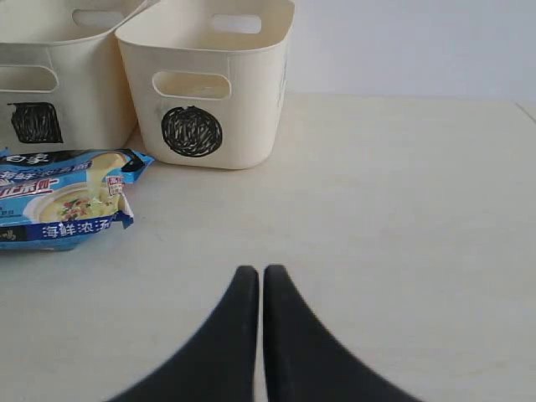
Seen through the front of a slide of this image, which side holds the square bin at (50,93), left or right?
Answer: left
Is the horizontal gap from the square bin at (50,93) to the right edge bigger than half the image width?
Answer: yes
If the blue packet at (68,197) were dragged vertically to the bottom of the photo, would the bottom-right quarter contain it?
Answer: no
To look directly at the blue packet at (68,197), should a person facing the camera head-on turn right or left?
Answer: right
